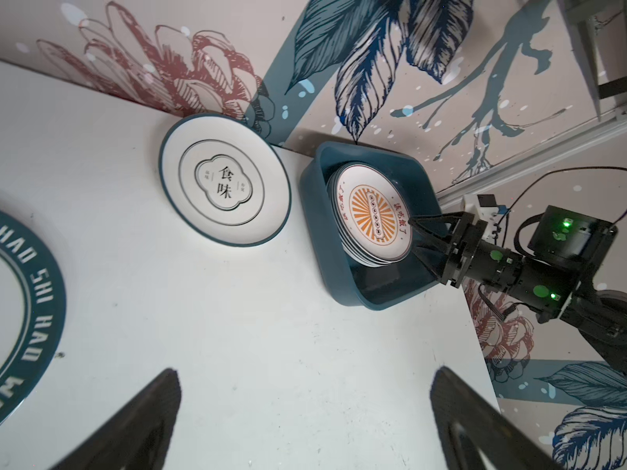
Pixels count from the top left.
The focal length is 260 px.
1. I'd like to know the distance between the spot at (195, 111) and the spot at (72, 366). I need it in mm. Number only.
303
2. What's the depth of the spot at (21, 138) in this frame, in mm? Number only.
233
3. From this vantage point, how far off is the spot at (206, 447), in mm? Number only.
256
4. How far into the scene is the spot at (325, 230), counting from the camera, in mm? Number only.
373
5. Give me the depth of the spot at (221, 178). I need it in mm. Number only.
347
